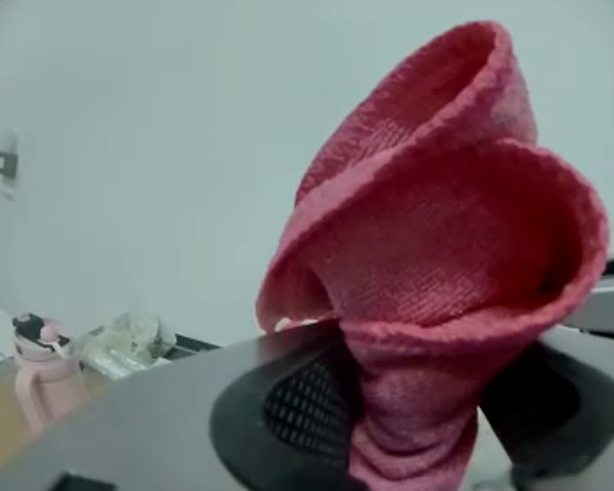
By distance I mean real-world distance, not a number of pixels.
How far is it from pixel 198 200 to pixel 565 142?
1.058 m

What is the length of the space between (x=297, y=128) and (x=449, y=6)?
1.931 feet

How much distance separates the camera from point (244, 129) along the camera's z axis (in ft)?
2.270

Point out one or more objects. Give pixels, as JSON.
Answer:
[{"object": "cloth", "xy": [433, 249]}]

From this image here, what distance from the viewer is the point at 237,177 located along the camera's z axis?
2.337ft

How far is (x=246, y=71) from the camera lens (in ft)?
2.202

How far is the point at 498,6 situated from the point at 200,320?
1.300 meters

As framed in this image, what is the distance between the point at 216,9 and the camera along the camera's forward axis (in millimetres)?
672

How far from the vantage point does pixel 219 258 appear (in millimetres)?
752

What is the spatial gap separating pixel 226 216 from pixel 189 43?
54.7 cm

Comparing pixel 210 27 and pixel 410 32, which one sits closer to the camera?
pixel 410 32

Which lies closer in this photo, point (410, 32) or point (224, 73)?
point (410, 32)

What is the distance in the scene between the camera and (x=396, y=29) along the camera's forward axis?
0.553 m

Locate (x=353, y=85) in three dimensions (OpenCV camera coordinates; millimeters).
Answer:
(98, -410, 607)

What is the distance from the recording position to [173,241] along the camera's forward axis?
0.782 metres

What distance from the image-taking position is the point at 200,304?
78.5 centimetres

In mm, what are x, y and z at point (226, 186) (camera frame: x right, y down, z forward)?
(-215, -148, 723)
